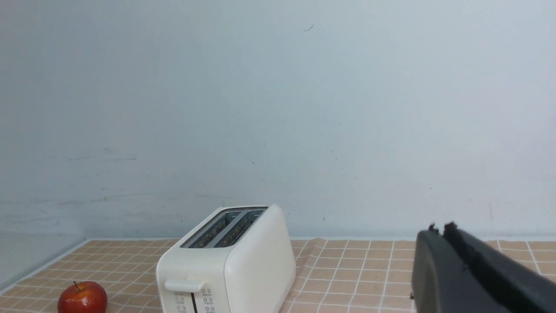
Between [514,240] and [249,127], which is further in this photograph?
[249,127]

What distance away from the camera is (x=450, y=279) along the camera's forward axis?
0.083 metres

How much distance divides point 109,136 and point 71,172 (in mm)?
185

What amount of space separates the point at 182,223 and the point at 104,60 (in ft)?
1.447

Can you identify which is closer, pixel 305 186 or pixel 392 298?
pixel 392 298

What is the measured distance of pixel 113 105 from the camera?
979 mm

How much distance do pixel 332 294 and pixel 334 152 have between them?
28.9cm

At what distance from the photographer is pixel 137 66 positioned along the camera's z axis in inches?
36.42

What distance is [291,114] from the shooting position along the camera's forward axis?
84.2cm

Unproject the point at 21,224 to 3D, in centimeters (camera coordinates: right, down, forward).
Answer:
(-81.7, 18.6, 121.8)

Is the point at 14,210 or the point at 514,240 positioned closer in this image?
the point at 514,240

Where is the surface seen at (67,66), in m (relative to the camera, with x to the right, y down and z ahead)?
(-0.545, -0.242, 0.987)

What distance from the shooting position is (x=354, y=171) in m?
0.836

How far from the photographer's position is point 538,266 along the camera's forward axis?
66.5 cm

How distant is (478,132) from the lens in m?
0.741

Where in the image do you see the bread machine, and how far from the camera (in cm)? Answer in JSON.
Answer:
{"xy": [230, 265], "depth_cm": 50.6}

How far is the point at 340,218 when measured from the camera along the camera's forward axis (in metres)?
0.878

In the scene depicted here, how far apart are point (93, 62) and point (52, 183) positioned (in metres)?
0.394
